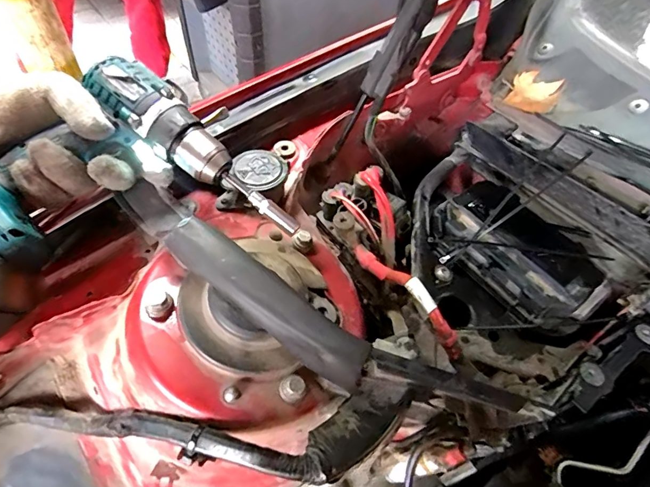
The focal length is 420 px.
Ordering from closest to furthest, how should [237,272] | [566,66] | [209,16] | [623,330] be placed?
[237,272], [623,330], [566,66], [209,16]

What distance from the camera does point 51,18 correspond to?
1.067 m

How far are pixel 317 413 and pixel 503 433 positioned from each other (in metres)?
0.140

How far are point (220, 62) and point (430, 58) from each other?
3.667 feet

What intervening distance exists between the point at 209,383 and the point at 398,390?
5.66 inches

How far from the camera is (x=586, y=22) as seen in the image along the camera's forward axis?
496 millimetres

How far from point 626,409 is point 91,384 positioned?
48.2 cm

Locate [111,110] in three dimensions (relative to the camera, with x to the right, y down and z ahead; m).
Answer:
(-0.178, -0.112, 0.351)

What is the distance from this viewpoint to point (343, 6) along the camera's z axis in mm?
1287

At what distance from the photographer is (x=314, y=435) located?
300 millimetres

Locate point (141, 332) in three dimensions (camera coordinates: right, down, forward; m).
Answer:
(-0.140, 0.067, 0.330)

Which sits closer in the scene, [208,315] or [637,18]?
[208,315]

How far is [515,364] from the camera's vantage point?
0.404 m

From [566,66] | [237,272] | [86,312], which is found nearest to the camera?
[237,272]

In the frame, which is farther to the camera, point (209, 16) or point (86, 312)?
point (209, 16)

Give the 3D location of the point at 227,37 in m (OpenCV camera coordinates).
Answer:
(-0.305, -0.649, 1.295)

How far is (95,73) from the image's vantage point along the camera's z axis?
1.136ft

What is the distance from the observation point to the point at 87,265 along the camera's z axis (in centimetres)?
41.2

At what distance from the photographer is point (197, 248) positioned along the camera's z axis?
32.9 centimetres

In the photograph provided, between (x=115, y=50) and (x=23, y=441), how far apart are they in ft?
7.082

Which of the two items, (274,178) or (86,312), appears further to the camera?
(274,178)

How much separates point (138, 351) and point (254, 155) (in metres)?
0.205

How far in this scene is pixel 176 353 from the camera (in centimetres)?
32.4
